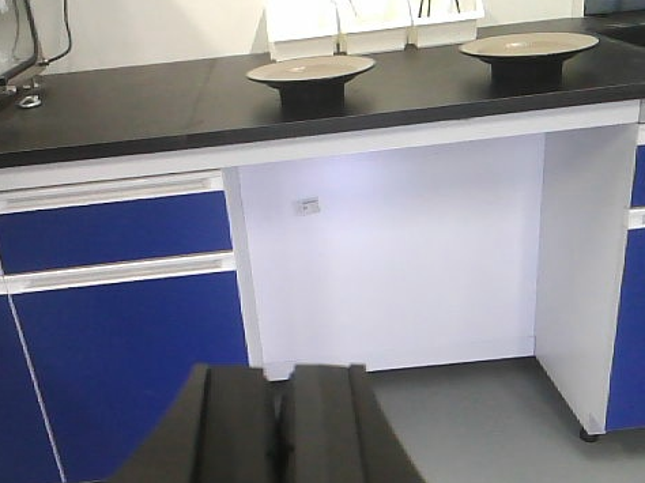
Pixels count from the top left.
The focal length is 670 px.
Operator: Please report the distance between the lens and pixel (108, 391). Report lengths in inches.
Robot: Roughly 47.9in
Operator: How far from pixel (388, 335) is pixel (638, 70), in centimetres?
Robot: Roughly 80.0cm
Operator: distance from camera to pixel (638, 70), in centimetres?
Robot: Roughly 114.9cm
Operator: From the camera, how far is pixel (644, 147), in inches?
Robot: Roughly 44.3in
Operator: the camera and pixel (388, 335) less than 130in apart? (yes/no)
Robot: Yes
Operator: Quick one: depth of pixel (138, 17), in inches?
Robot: Roughly 65.2in
